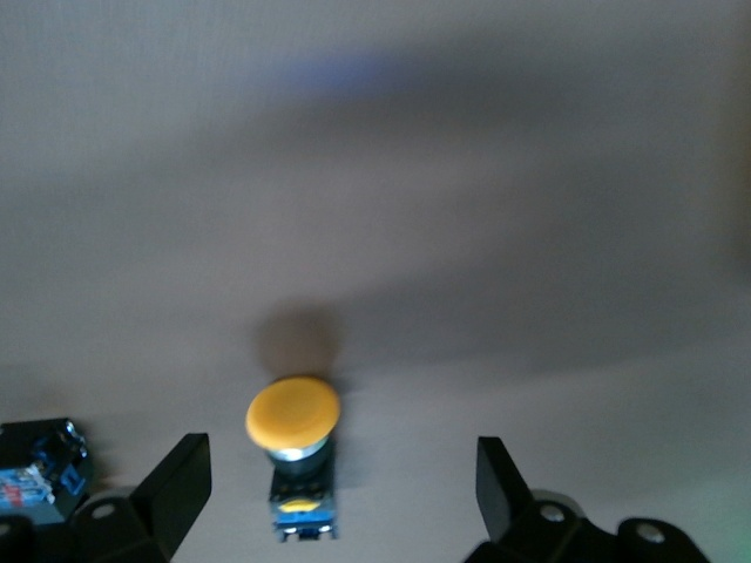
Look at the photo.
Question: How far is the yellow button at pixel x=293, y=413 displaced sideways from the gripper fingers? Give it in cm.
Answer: 2.3 cm left

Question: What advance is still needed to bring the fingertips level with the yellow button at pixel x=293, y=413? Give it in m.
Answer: about 0.022 m

